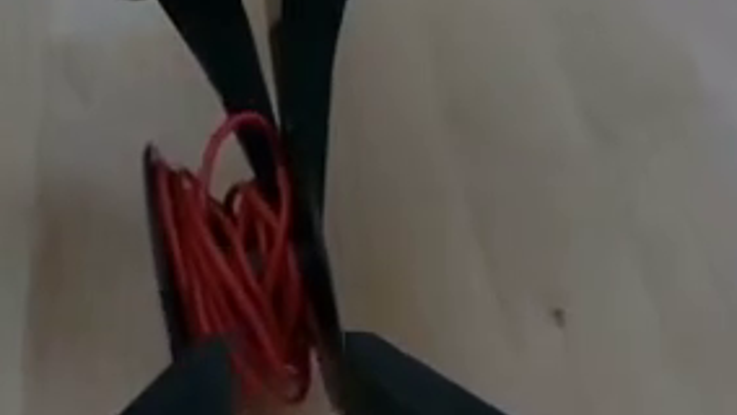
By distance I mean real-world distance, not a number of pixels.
Input: Calculate the distance from point (496, 211) to point (611, 374). A rough figure will do.
Output: 6 centimeters.
Input: Measure the straight-line distance from point (367, 73) to point (99, 219). A rough figure will do.
Output: 10 centimeters.
Input: Please compute the straight-line distance between point (76, 201) and point (97, 289). A rough figure will do.
Output: 3 centimeters.
Input: How far does point (611, 374) lie from the point of view of this shot? A rough figure will do.
Output: 24 centimeters.
Input: How far into the scene is point (97, 289), counting from the camera? A rough figure will do.
Output: 23 centimeters.
Input: In terms of distance from the camera, by what margin does point (367, 73) exceed point (99, 219)? A rough figure will do.
Output: 4 centimeters.
